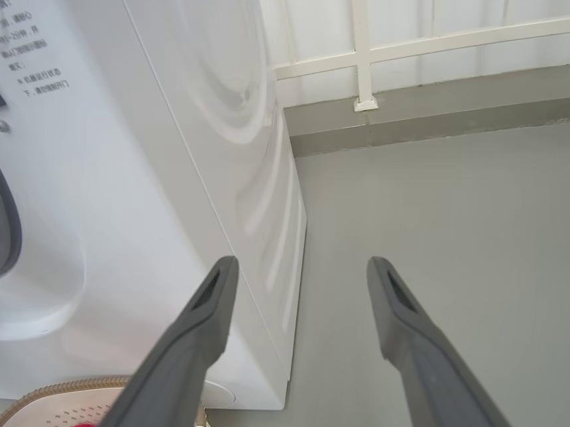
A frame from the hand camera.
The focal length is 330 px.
Q: I'm checking: the surface at [227, 379] further than 60 centimetres from the camera?
A: No
Q: what is distance of the surface at [501, 345] to the camera
Tell me briefly.
A: Estimated at 45.5 centimetres.
Q: Would you say the surface at [41, 56] or the surface at [206, 175] is farther from the camera? Tell me briefly.
A: The surface at [206, 175] is further.
Q: how far away is the surface at [220, 254] from the camera in this shot
Tell me briefly.
A: Around 29.1 centimetres.
Q: Say whether the surface at [18, 228] is located less than 15 centimetres from the camera that shot this.
A: No
Q: Is the camera more than 20 centimetres away from the surface at [266, 239]?
A: Yes
